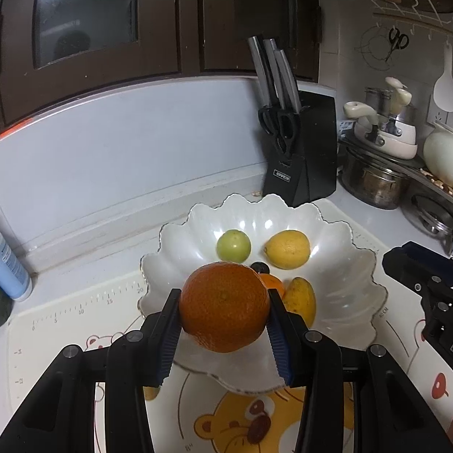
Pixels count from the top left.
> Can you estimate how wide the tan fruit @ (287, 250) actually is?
The estimated width of the tan fruit @ (287, 250) is 61 millimetres.
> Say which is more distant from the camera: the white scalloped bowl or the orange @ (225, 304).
Seen from the camera, of the white scalloped bowl and the orange @ (225, 304) the further one is the white scalloped bowl.
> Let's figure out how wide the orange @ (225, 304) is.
The span of the orange @ (225, 304) from edge to edge is 42 millimetres.
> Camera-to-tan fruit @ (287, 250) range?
The distance from the camera to the tan fruit @ (287, 250) is 283 millimetres.
